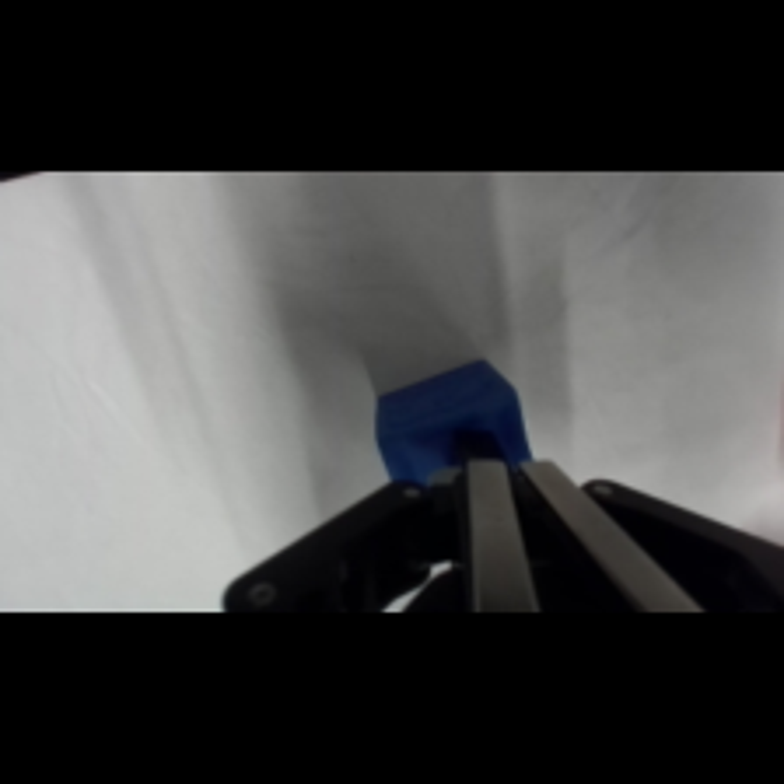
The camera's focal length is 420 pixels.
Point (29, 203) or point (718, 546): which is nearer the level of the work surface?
Point (29, 203).
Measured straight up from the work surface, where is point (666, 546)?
11.5 centimeters.
